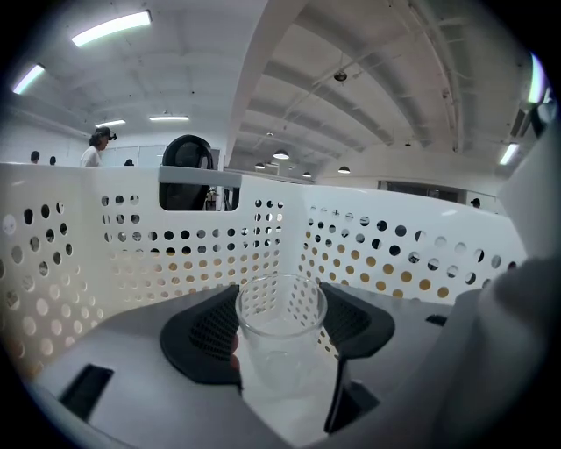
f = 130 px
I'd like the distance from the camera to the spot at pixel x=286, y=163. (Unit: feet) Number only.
23.2

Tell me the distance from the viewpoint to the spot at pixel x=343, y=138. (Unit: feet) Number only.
16.4

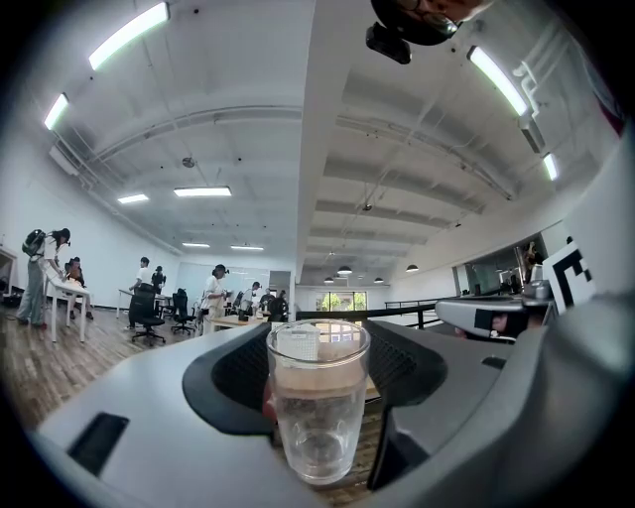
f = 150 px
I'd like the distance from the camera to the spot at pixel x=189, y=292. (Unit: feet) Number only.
16.1

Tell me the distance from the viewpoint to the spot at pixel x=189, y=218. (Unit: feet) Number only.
15.1

